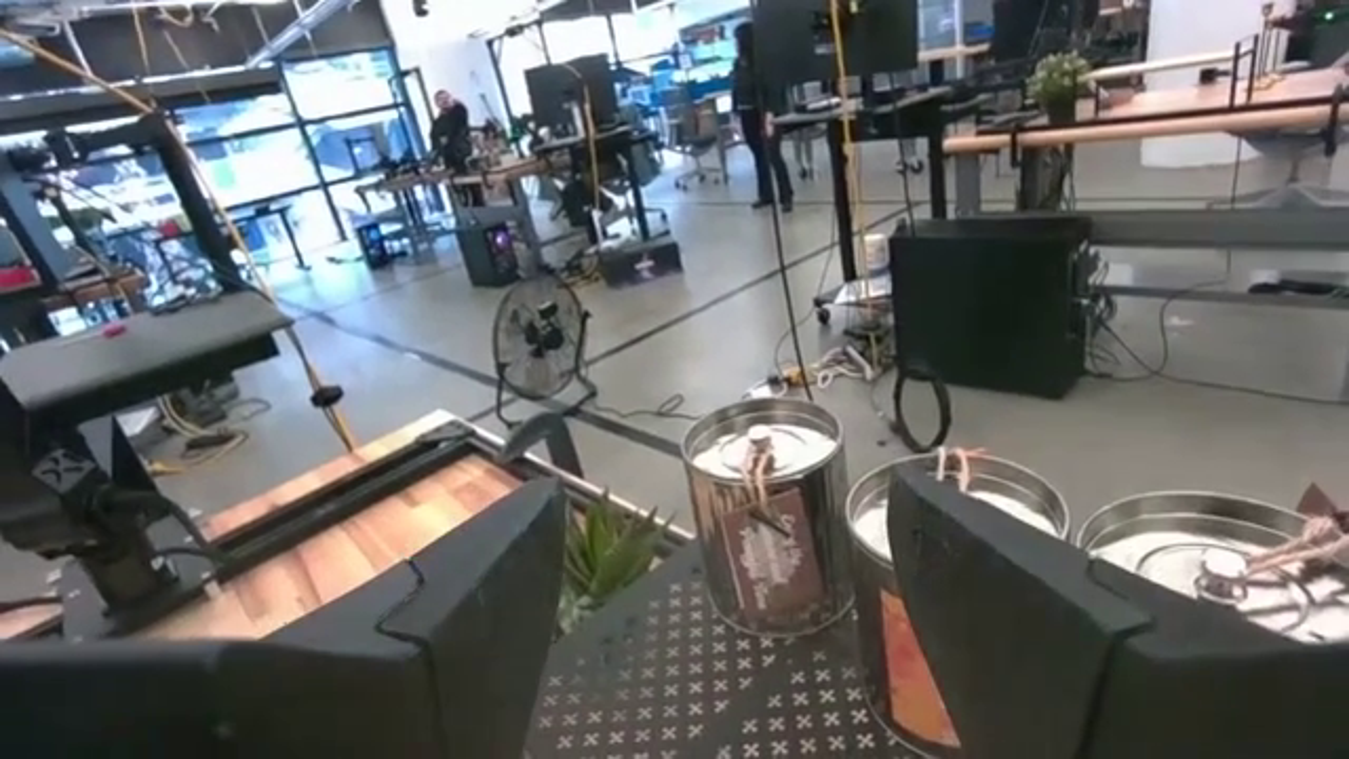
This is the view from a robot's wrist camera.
Am I right that the potted plant at (1057, 83) is wider than 0.095 m? Reply YES or NO.
YES
Which is closer to where the photo was taken from, the potted plant at (1057, 83) or the tin at (766, 466)? Tell me briefly.
Should be the tin.
Distance from the tin at (766, 466) to the potted plant at (1057, 83)? In metres, please. Tell me briefly.
2.44 m or so.
